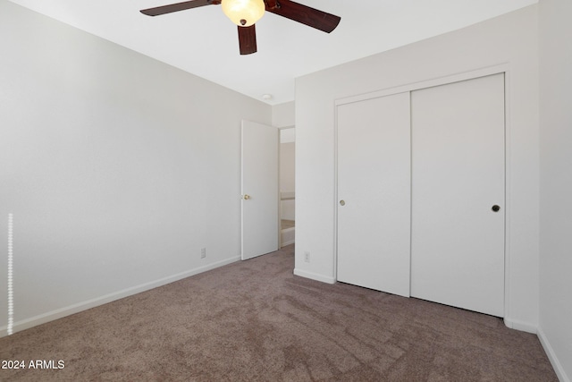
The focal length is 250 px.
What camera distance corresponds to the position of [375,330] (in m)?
1.91

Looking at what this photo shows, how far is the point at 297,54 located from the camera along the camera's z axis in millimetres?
2576

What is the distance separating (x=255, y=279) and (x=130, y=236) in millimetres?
1396

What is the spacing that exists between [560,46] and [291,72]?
87.8 inches

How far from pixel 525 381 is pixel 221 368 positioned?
174 cm

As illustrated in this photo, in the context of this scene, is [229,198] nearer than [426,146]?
No

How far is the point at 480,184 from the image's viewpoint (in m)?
2.12

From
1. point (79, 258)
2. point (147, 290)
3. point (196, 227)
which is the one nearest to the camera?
point (79, 258)

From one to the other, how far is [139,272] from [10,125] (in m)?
1.61

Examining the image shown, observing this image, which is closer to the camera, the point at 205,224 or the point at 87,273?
the point at 87,273

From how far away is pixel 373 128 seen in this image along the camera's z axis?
8.60 feet

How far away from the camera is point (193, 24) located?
2.11 meters

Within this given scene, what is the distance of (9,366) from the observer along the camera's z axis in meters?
1.54

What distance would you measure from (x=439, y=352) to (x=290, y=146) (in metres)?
6.22

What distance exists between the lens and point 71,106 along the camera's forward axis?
2.16 metres

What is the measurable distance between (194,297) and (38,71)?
2.31 metres

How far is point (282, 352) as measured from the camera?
166 centimetres

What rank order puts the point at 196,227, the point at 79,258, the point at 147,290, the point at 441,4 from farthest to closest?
1. the point at 196,227
2. the point at 147,290
3. the point at 79,258
4. the point at 441,4

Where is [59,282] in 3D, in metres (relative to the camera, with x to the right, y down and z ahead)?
(-1.89, 0.76, 2.10)

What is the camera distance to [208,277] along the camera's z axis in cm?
300

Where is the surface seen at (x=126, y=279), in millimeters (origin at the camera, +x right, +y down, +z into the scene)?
(-1594, 884, 2510)

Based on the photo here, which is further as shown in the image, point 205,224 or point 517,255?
point 205,224

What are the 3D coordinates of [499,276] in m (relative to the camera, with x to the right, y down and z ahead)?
(1.74, 0.70, 2.05)
